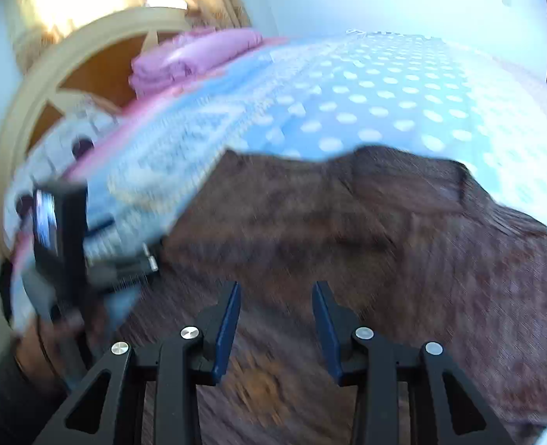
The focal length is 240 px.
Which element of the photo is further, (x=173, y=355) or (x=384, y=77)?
(x=384, y=77)

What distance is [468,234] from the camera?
14.8 centimetres

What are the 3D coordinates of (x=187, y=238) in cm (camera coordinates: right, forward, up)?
(-8.9, 23.7, -1.6)

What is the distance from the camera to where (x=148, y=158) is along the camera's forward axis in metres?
0.419

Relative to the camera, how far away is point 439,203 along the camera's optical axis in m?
0.182

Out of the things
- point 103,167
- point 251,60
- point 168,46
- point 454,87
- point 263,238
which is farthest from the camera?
point 168,46

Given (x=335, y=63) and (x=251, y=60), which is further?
(x=251, y=60)

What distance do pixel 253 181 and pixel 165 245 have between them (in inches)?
4.81

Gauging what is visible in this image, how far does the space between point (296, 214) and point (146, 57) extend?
1152 mm

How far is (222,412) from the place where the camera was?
0.431 ft

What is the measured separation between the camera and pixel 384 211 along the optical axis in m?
0.199

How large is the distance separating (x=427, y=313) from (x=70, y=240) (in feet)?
0.890

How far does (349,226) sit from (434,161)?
0.395 feet

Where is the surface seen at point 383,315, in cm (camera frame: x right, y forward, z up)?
(7.5, 14.3, -6.4)

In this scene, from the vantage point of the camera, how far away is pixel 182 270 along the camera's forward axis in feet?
0.725

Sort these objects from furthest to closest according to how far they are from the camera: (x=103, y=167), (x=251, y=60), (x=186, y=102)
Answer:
(x=251, y=60) → (x=186, y=102) → (x=103, y=167)

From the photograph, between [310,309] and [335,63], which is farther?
[335,63]

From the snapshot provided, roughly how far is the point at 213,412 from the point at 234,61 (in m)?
1.004

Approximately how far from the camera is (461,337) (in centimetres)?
11.1

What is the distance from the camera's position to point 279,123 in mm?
352

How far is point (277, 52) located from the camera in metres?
0.691

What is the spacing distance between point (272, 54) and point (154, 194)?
2.246 ft

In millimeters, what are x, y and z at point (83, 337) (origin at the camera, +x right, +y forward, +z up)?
(-197, 167, -117)
